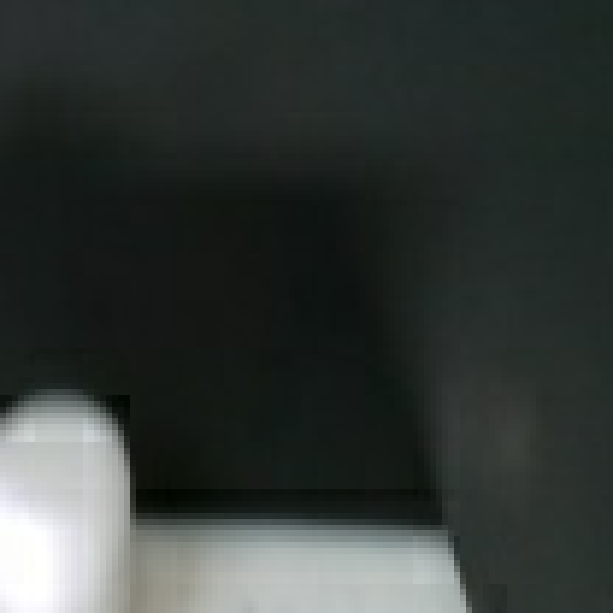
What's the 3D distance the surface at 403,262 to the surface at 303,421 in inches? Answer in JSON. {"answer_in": 0.8}
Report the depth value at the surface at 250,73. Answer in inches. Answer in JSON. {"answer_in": 5.1}
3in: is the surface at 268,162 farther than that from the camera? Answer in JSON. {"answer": true}
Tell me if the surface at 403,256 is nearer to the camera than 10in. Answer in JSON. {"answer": true}
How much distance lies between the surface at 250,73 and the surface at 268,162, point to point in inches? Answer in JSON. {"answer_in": 0.3}
